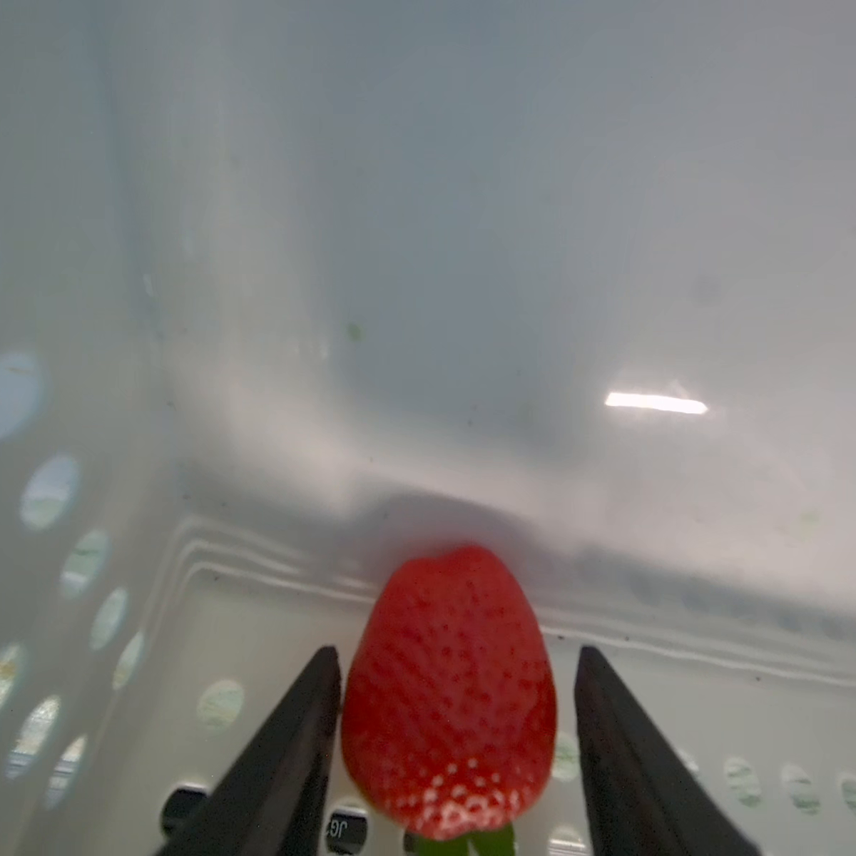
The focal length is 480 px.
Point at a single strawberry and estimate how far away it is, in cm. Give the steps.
Location: (451, 688)
Edge pixels: (343, 700), (556, 700)
Apparent size = 556 - 343 = 213 px
Physical size ≈ 3.9 cm
Distance = focal length × physical size / apparent size = 480 × 3.9 / 213 = 8.8 cm
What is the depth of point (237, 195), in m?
0.061
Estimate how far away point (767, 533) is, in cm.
9.6
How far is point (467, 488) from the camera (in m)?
0.092
